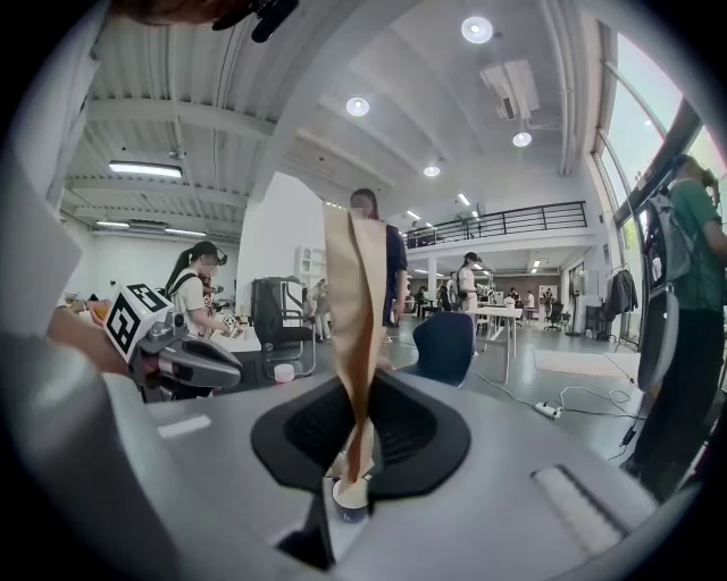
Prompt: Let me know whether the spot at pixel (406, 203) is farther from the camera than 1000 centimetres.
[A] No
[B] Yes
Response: A

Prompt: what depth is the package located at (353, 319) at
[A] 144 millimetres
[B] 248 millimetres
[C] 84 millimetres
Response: C

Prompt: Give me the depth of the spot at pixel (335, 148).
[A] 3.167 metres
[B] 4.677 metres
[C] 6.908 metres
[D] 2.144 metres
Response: B

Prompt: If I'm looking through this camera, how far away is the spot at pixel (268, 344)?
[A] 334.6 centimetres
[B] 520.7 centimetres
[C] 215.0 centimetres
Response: C

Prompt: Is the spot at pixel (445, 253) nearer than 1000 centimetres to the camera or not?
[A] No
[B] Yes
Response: B

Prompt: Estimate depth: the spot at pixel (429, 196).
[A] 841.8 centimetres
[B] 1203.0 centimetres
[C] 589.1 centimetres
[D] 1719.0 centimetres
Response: C

